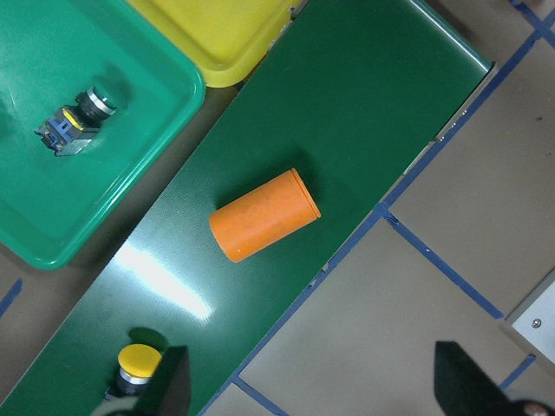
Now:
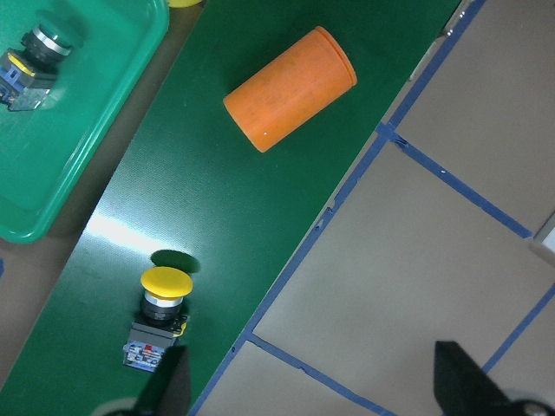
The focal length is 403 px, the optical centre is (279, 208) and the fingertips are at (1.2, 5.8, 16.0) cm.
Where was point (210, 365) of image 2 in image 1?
[197, 404]
